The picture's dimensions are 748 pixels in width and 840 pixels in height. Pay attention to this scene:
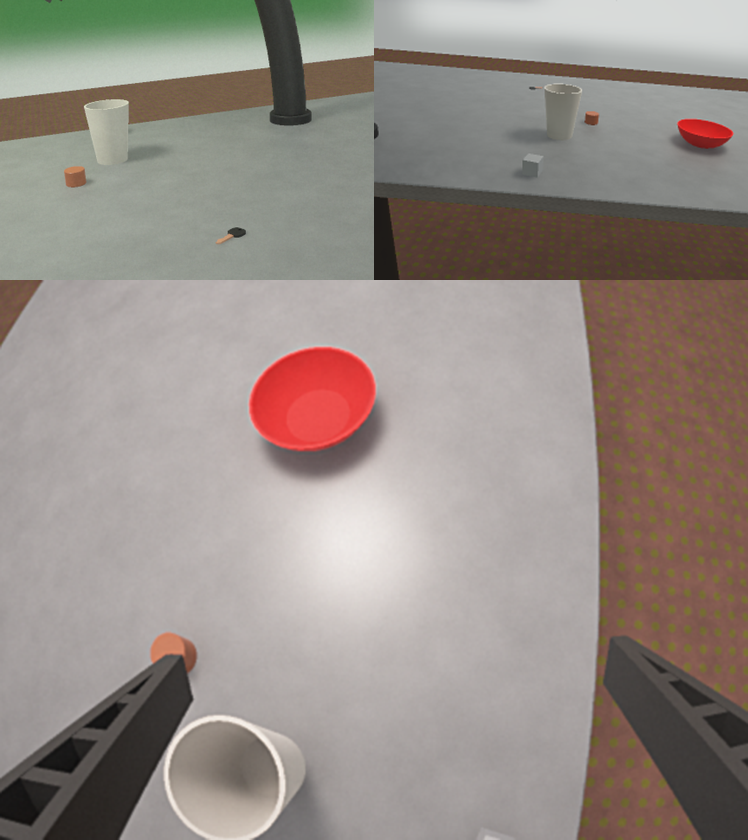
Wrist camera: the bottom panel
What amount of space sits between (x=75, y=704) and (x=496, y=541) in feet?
1.36

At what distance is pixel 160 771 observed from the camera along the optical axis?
0.38 meters

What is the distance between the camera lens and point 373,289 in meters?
0.52

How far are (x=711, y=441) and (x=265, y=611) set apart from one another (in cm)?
132.4

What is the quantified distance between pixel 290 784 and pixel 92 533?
0.33 metres

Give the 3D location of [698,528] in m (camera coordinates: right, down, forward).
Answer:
(0.822, -0.081, 1.078)

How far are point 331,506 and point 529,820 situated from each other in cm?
31.2

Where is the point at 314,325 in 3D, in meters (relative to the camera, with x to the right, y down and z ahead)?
(-0.068, -0.261, 0.513)

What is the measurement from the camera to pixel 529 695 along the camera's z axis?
0.37 meters

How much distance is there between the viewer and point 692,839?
846 millimetres

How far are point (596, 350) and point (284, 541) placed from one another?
4.145 feet

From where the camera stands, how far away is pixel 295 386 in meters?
0.47

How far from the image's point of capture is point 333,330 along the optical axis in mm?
507

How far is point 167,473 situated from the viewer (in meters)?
0.47

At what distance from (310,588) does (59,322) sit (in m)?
0.58

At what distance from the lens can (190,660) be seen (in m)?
0.39

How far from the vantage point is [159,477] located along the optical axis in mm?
467

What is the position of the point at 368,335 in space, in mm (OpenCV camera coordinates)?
(-7, -242, 500)
